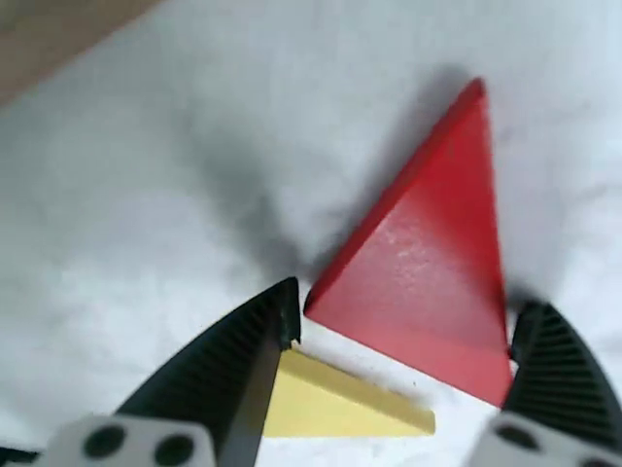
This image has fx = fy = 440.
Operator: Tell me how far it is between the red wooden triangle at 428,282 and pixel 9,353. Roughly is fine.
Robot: 15 centimetres
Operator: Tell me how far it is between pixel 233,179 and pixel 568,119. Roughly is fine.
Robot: 6 centimetres
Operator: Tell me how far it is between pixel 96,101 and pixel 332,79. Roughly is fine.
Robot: 5 centimetres
